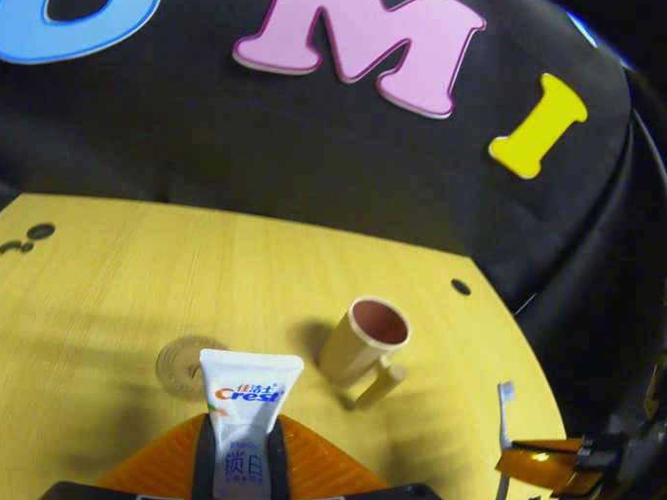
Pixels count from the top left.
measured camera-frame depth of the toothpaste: 0.100 m.
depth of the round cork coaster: 0.288 m.
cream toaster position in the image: Can't see any cream toaster.
